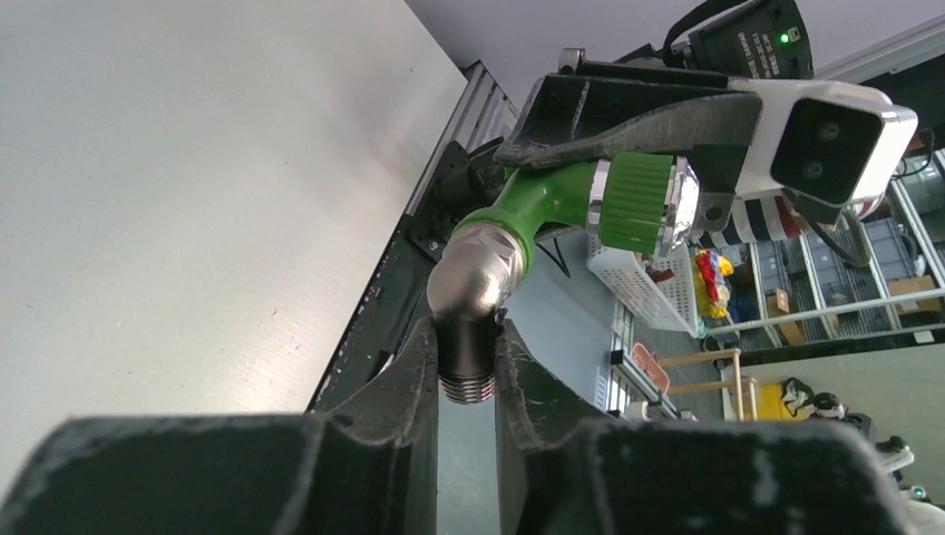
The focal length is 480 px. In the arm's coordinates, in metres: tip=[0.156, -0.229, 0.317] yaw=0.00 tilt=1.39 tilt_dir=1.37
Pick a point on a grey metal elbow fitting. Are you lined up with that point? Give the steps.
Grey metal elbow fitting: at (477, 273)
Where the gripper would land if lowered straight down: (155, 414)
Offset right in the picture ≈ -0.015 m (measured in the arm's xy plane; from this camera angle, the point appears right of the landing spot)
Offset up in the picture ≈ 0.008 m
Picture right, in the arm's axes = (cos(yaw), sin(yaw)) = (cos(0.00), sin(0.00)) = (1.000, 0.000)
Picture up, in the arm's axes = (-sin(yaw), cos(yaw)) = (0.000, 1.000)
Move = offset right * picture right + offset up * picture up = -0.015 * (1.000, 0.000) + 0.008 * (0.000, 1.000) = (-0.015, 0.008) m
Goal = tip + move = (0.156, -0.229) + (-0.015, 0.008) = (0.141, -0.221) m
Distance to move = sqrt((-0.015)^2 + 0.008^2) = 0.017 m
Lined up (within 0.02 m)? 0.017 < 0.02, so yes
